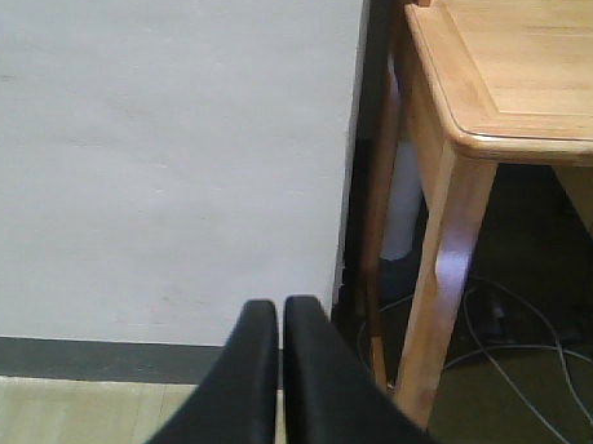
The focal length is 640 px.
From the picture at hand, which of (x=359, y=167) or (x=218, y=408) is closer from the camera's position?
(x=218, y=408)

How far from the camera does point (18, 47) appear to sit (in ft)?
2.579

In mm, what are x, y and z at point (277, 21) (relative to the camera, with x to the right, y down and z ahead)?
(-23, -245, 765)

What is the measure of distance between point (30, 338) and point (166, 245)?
340mm

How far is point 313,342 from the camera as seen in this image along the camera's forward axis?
9.9cm

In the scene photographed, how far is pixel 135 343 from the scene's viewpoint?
113.7 centimetres

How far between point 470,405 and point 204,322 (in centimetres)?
52.3

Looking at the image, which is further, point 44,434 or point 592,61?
point 44,434

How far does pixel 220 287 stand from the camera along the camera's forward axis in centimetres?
105.1

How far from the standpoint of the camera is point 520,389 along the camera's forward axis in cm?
126.3

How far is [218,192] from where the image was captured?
930mm

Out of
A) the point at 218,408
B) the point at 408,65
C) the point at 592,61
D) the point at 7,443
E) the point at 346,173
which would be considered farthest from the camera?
the point at 7,443

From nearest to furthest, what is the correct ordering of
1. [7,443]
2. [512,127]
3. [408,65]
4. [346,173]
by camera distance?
[512,127]
[408,65]
[346,173]
[7,443]

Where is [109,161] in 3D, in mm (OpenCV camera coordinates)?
(-265, -85, 897)

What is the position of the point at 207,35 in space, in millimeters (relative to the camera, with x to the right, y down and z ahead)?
(-110, -231, 776)

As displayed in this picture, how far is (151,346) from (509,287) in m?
0.814

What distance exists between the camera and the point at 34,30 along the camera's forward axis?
772mm

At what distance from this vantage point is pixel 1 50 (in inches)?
31.10

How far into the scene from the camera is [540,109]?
0.566 meters

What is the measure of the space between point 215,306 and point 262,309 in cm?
98.5

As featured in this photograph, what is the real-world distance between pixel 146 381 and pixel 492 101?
865mm

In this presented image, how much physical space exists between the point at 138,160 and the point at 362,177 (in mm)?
479

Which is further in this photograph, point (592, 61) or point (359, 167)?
point (359, 167)
